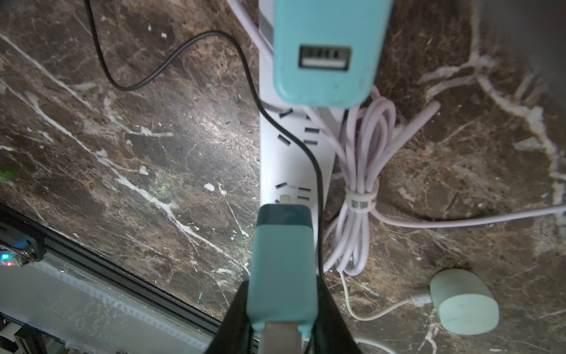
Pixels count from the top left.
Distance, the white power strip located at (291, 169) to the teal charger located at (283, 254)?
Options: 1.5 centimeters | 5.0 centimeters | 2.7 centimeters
5.0 centimeters
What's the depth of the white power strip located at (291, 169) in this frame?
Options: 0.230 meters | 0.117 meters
0.117 meters
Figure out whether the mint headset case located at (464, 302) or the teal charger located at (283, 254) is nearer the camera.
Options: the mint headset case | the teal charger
the teal charger
